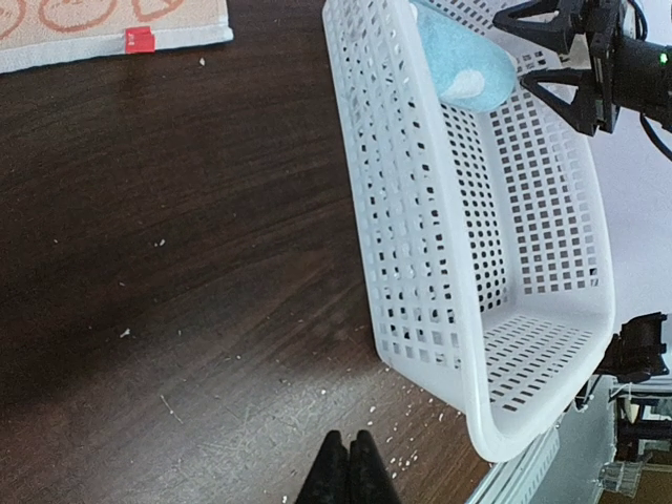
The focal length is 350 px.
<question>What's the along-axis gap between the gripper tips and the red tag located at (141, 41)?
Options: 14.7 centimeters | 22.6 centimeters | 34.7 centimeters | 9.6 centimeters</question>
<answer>9.6 centimeters</answer>
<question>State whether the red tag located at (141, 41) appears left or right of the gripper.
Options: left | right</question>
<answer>left</answer>
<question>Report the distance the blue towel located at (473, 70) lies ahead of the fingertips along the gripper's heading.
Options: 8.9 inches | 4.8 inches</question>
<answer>8.9 inches</answer>
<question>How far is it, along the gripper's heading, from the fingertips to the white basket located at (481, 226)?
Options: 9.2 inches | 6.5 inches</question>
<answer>9.2 inches</answer>
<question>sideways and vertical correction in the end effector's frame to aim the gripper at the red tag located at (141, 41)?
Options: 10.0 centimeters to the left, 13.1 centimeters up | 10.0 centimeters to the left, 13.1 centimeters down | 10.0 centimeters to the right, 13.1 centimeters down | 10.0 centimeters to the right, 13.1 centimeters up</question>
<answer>10.0 centimeters to the left, 13.1 centimeters up</answer>
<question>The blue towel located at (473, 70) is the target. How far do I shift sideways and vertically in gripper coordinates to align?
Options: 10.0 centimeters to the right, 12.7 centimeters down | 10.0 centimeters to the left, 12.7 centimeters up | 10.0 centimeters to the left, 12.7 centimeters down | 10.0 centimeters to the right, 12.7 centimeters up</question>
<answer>10.0 centimeters to the right, 12.7 centimeters up</answer>
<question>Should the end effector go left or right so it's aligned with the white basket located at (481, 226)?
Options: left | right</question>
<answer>right</answer>
